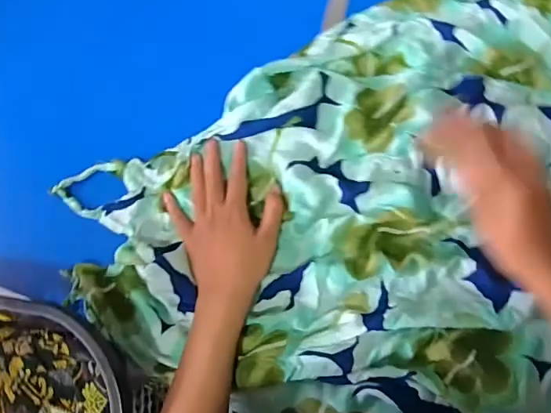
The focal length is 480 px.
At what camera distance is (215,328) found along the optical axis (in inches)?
15.05

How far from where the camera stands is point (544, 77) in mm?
450

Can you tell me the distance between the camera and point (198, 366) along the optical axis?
37.4 cm

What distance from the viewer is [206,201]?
0.448 meters

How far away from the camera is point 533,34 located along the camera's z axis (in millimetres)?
455

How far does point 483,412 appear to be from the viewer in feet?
1.200

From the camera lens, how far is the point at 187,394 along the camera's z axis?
364 millimetres

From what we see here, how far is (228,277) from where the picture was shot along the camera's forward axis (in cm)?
40.3
